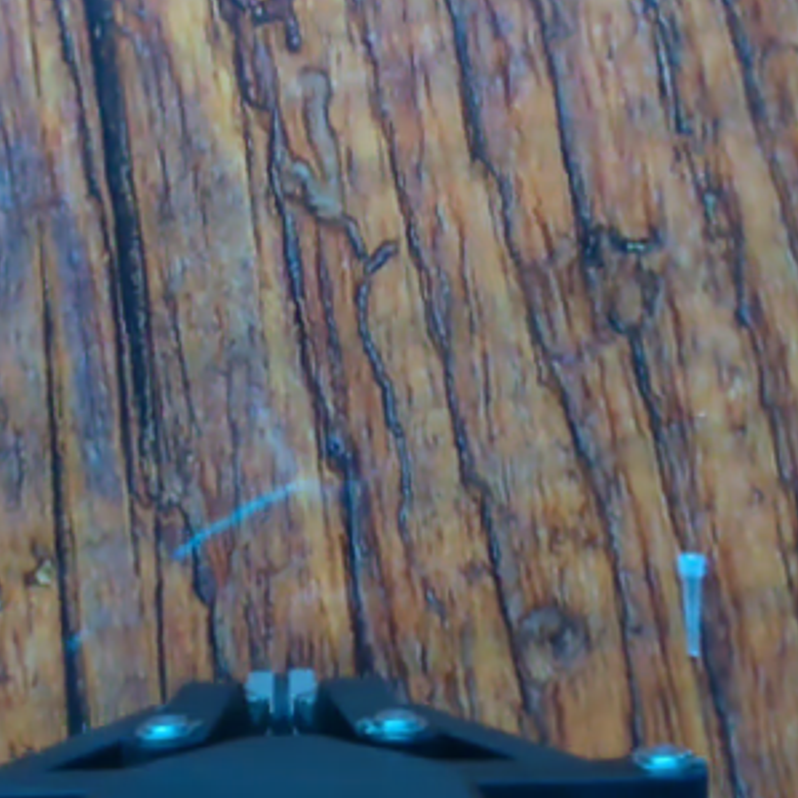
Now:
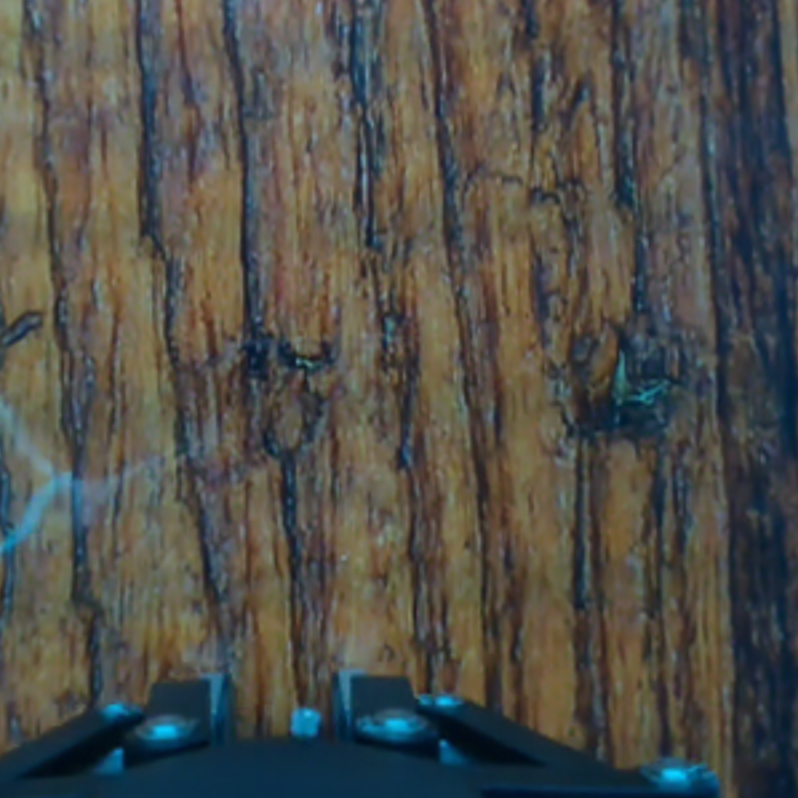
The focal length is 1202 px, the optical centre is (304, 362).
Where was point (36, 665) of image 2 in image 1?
[439, 543]
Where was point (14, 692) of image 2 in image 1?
[425, 568]
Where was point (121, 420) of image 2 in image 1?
[479, 322]
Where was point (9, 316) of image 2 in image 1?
[369, 247]
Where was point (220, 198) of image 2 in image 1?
[536, 114]
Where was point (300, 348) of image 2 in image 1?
[629, 234]
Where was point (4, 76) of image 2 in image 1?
[336, 45]
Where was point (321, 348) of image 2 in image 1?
[649, 231]
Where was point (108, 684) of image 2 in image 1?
[505, 553]
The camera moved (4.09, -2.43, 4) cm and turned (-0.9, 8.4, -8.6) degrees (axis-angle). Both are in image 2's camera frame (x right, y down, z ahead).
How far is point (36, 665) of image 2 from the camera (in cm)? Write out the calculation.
Same point in image 1: (439, 543)
Lens distortion: small
Without the rotation = (439, 543) rotated by (0.9, -8.4, 8.6) degrees = (236, 528)
Parallax in x = 236 - 36 = 200 px
Pixels from centre = 236 - 304 = -68 px
Depth = (focal length * move right - pixels from centre * move ahead) / parallax = (1202 * 4.09 - (-68) * 4) / 200 = (4916.18 - (-272)) / 200 = 5188.18 / 200 = 25.9 cm
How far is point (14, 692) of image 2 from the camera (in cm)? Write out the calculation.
Same point in image 1: (425, 568)
Lens distortion: small
Without the rotation = (425, 568) rotated by (0.9, -8.4, 8.6) degrees = (218, 551)
Parallax in x = 218 - 14 = 204 px
Pixels from centre = 218 - 304 = -86 px
Depth = (focal length * move right - pixels from centre * move ahead) / parallax = (1202 * 4.09 - (-86) * 4) / 204 = (4916.18 - (-344)) / 204 = 5260.18 / 204 = 25.8 cm
